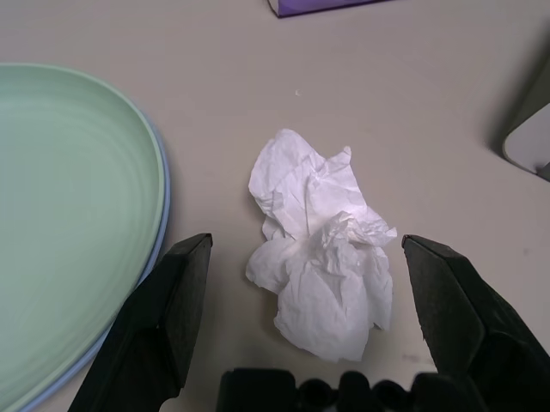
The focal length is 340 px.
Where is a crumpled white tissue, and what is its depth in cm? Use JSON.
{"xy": [320, 267], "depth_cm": 13.7}
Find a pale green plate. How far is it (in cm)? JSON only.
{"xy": [70, 223], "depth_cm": 16.4}
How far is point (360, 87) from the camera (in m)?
0.226
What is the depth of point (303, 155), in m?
0.171
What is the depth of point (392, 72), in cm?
23.4
